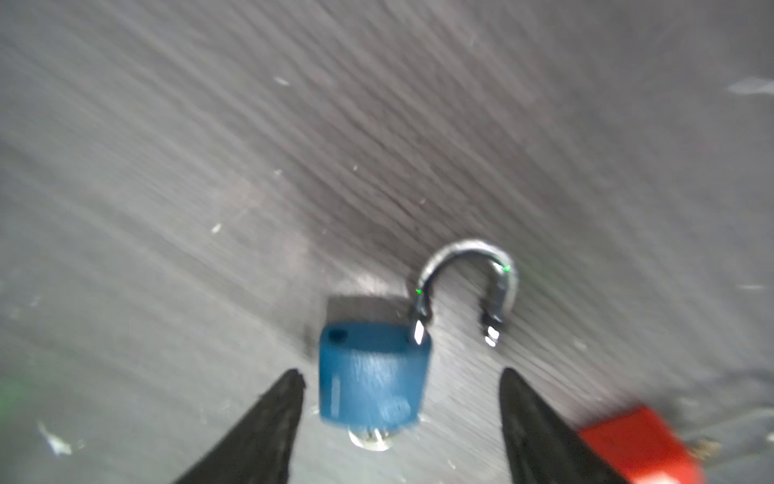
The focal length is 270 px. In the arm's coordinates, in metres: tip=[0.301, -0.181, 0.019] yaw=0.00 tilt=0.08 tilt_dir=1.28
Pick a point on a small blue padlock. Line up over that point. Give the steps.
Small blue padlock: pixel (375, 357)
Where the gripper would land: (394, 387)
Offset right in the image: about -0.006 m
Offset up in the image: about 0.015 m
Image right, in the arm's axes = (cos(yaw), sin(yaw)) = (cos(0.00), sin(0.00)) = (1.000, 0.000)
Image up, in the arm's axes = (-sin(yaw), cos(yaw)) = (0.000, 1.000)
Move = offset right * image right + offset up * image up = -0.006 * (1.000, 0.000) + 0.015 * (0.000, 1.000) = (-0.006, 0.015) m
New position = tip + move = (0.301, -0.181) + (-0.006, 0.015) = (0.295, -0.166) m
Length of the move = sqrt((-0.006)^2 + 0.015^2) = 0.016 m
Lined up before the move (within 0.02 m)? 0.016 < 0.02, so yes
